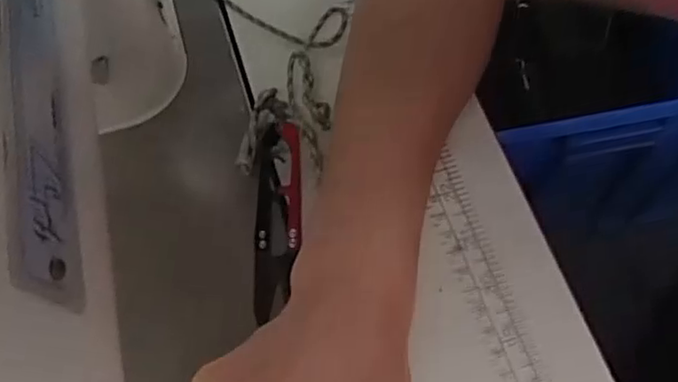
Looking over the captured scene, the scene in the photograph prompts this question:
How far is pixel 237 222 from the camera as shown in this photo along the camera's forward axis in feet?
1.545

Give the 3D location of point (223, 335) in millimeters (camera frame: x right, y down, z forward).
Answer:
(-85, 106, 490)

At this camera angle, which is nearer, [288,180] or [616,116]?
[288,180]

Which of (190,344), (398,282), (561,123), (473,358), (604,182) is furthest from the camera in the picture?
(604,182)

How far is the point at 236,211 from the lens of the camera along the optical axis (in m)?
0.468

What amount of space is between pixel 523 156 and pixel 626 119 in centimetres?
12.4

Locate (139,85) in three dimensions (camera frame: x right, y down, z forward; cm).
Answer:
(-10.2, -5.4, 34.2)

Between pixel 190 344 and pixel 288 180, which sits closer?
pixel 288 180

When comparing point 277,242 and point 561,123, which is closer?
point 277,242

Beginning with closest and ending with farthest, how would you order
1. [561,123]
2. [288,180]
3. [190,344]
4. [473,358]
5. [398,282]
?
1. [398,282]
2. [473,358]
3. [288,180]
4. [190,344]
5. [561,123]

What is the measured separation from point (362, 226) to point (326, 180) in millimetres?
47

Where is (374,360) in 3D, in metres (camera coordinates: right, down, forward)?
(0.014, 0.064, 0.253)

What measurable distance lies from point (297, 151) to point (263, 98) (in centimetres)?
3.4

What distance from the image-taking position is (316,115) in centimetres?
34.5

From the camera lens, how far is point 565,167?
807 mm

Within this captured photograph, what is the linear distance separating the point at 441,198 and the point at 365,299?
0.090 metres

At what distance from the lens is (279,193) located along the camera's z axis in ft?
1.106

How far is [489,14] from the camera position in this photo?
1.122ft

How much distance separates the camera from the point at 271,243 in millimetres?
327

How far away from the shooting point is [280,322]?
0.278m

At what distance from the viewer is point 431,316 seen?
0.312 meters

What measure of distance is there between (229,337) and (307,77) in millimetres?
228

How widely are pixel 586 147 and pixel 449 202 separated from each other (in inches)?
20.04
